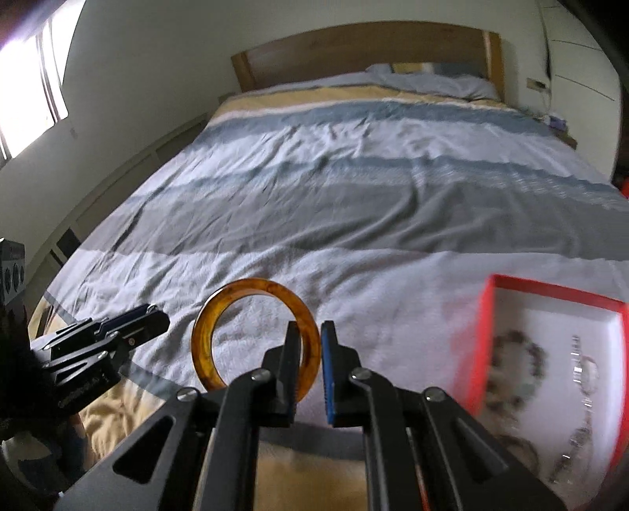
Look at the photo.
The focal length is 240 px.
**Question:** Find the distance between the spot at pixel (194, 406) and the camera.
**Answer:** 6.0 centimetres

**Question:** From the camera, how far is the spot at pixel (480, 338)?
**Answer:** 15.0 centimetres

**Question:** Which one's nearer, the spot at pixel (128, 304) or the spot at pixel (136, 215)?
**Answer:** the spot at pixel (128, 304)

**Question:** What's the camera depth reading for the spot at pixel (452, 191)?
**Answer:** 30.1 centimetres

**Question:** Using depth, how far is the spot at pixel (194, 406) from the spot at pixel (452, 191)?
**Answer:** 37.6 centimetres

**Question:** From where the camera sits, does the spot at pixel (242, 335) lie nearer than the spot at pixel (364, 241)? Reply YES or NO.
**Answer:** YES

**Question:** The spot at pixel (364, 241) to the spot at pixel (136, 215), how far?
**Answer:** 59.1 centimetres

